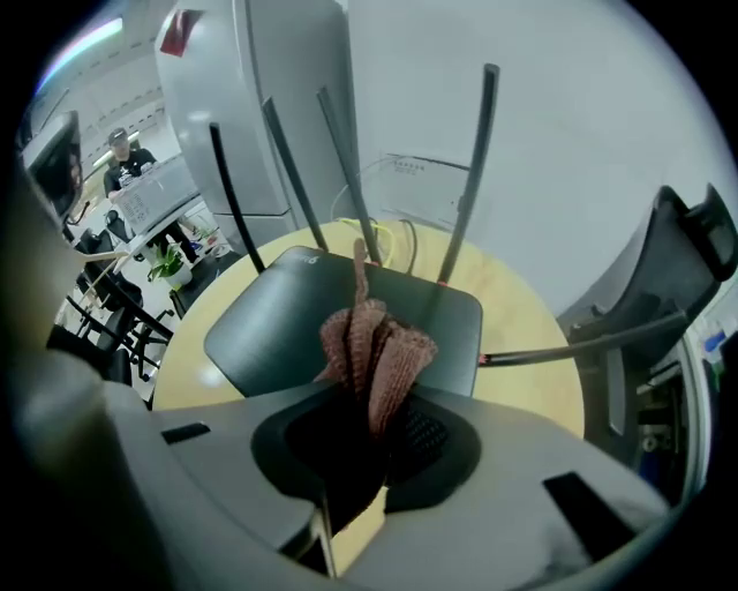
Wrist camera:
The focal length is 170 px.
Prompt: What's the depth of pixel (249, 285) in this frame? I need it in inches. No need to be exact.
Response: Approx. 7 inches.

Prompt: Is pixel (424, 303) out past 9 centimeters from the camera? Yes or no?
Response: Yes.

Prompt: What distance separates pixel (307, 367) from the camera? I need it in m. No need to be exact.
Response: Approx. 0.13 meters.

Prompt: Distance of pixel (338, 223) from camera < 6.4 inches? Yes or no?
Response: No.

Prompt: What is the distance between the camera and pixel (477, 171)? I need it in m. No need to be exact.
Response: Approx. 0.10 meters.

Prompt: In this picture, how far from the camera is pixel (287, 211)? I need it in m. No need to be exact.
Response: Approx. 0.50 meters.

